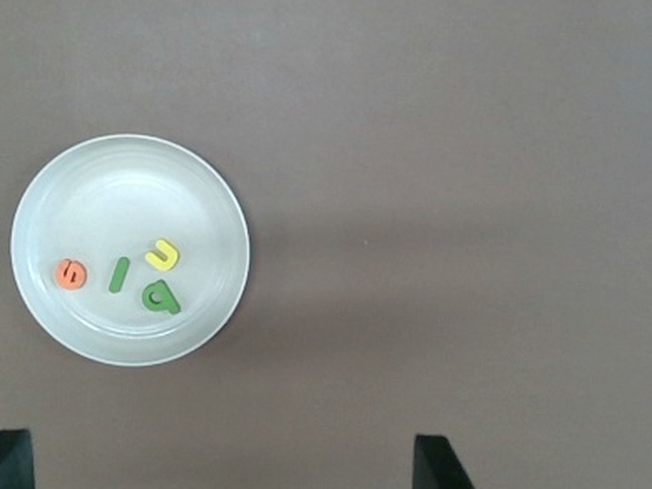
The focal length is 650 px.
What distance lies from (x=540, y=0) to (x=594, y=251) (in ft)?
0.736

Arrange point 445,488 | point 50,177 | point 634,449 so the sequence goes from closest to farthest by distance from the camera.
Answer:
1. point 445,488
2. point 50,177
3. point 634,449

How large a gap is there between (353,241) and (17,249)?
0.939 feet

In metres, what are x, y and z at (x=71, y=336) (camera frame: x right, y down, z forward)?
(-0.220, 0.079, 0.544)

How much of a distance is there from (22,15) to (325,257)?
1.075 ft

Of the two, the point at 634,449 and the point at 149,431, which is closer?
the point at 149,431

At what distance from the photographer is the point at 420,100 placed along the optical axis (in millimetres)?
556

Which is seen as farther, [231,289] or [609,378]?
[609,378]

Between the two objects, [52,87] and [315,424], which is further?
[315,424]

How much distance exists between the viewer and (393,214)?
0.572 m

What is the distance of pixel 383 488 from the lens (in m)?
0.618

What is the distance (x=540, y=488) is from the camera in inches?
24.94

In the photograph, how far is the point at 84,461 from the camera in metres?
0.585

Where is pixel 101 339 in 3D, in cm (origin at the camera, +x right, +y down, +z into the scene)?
(-19.6, 8.3, 55.2)

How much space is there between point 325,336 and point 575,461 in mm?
267

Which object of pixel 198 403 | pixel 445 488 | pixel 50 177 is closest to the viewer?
pixel 445 488

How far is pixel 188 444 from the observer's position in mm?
592

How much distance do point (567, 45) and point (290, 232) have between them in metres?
0.286

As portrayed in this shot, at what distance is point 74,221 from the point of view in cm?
53.9

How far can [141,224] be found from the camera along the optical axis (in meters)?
0.547

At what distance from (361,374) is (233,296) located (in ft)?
0.462

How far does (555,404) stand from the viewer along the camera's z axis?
620 millimetres

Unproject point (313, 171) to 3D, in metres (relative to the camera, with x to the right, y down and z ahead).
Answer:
(-0.012, -0.064, 0.558)
